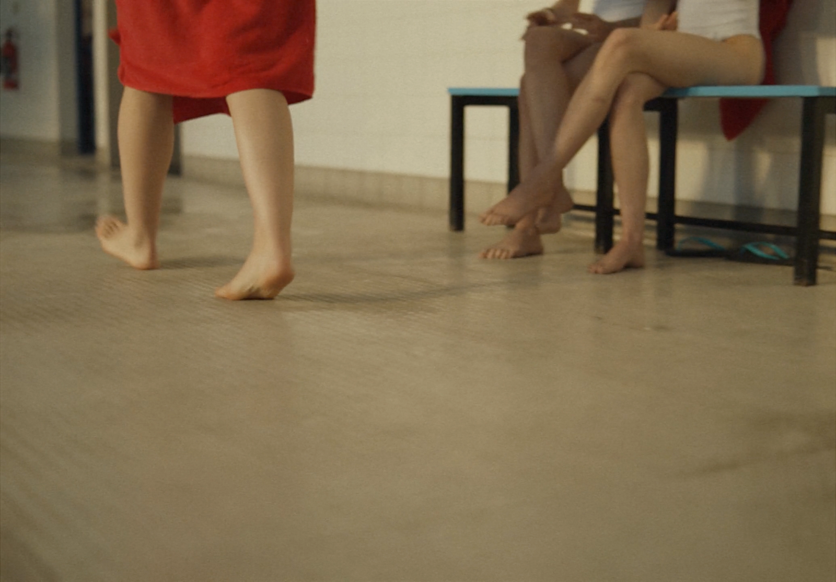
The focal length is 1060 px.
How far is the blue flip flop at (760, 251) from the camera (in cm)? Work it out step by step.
Opposite edges: (729, 255), (792, 260)
True span ≈ 17.0 cm
Span in the image = √((792 - 729)² + (260 - 255)²) = 63 px
Distance from the camera = focal length · true span / span in the image = 1060 · 17.0 / 63 = 286.0 cm
